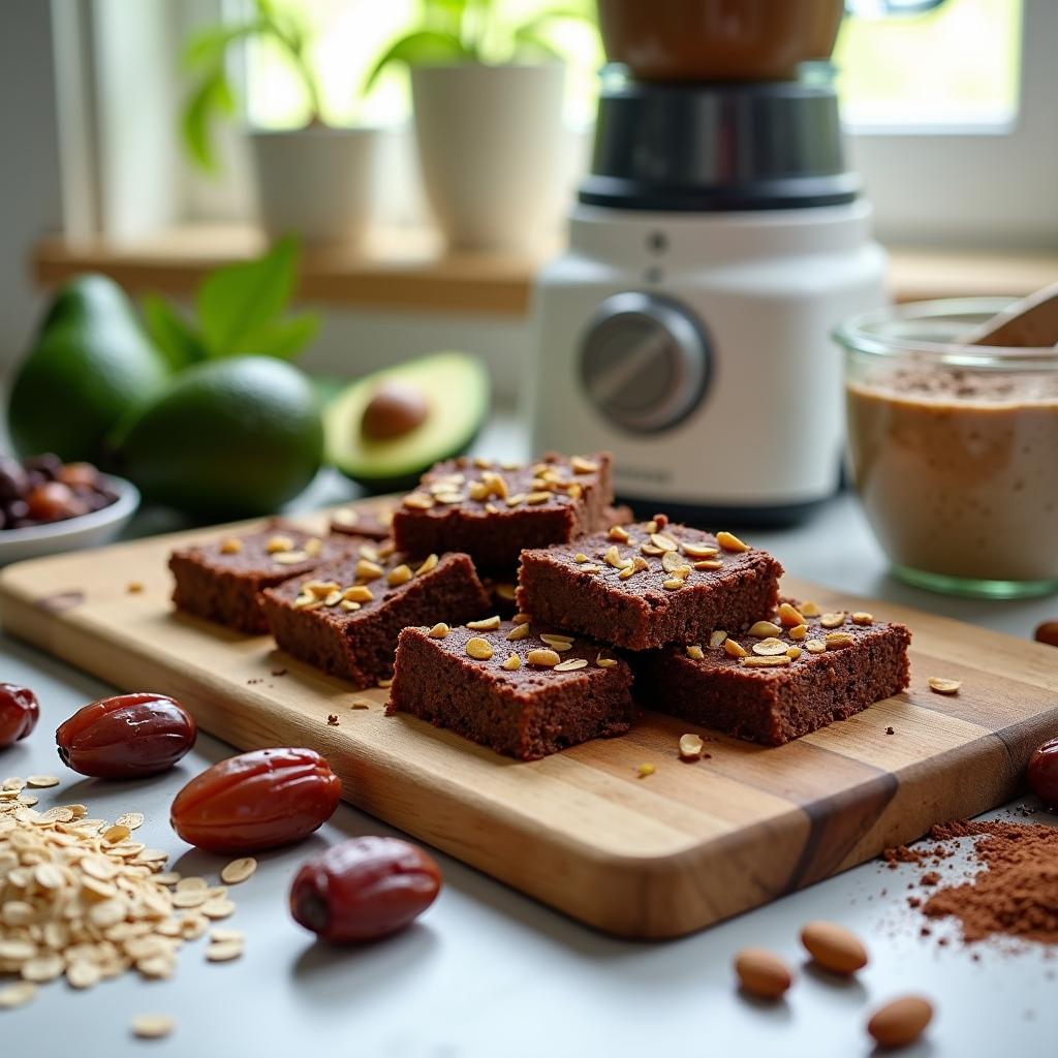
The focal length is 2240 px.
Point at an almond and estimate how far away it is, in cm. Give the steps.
Pixel: (834, 946)
Endpoints: (803, 929), (866, 965)
Span in the image = sqrt((866 - 803)^2 + (965 - 929)^2) = 73 px
Real span ≈ 2.1 cm
Distance from the camera = focal length * real span / span in the image = 2240 * 2.1 / 73 = 64.4 cm
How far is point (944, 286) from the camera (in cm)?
107.5
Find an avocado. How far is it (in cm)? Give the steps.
Pixel: (225, 437)
Endpoints: (118, 465), (318, 415)
Span in the image = sqrt((318 - 118)^2 + (465 - 415)^2) = 206 px
Real span ≈ 8.9 cm
Distance from the camera = focal length * real span / span in the image = 2240 * 8.9 / 206 = 96.8 cm
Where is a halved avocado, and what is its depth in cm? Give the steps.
Pixel: (407, 417)
Endpoints: (329, 460), (488, 376)
Span in the image = sqrt((488 - 329)^2 + (460 - 376)^2) = 180 px
Real span ≈ 8.2 cm
Distance from the camera = focal length * real span / span in the image = 2240 * 8.2 / 180 = 102.0 cm
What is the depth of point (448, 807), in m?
0.69
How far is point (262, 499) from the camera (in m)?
0.97
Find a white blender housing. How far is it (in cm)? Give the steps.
Pixel: (707, 300)
Endpoints: (688, 519), (729, 84)
Span in the image = sqrt((729 - 688)^2 + (519 - 84)^2) = 437 px
Real span ≈ 18.1 cm
Distance from the camera = focal length * real span / span in the image = 2240 * 18.1 / 437 = 92.8 cm
